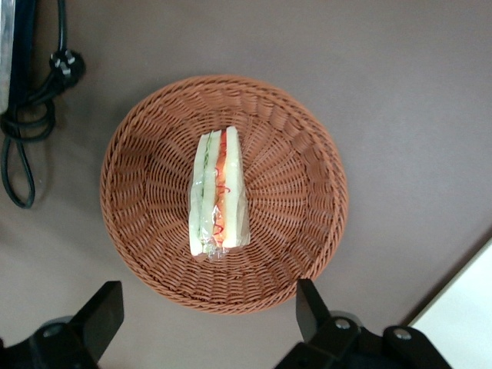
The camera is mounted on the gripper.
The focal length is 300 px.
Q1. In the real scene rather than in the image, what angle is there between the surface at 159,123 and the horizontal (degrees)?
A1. 58 degrees

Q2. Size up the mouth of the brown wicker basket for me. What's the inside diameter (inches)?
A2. 10.9 inches

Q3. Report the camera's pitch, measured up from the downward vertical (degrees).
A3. 14 degrees

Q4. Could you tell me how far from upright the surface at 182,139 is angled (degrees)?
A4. 86 degrees

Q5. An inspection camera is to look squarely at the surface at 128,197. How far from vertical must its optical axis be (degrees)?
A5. 61 degrees

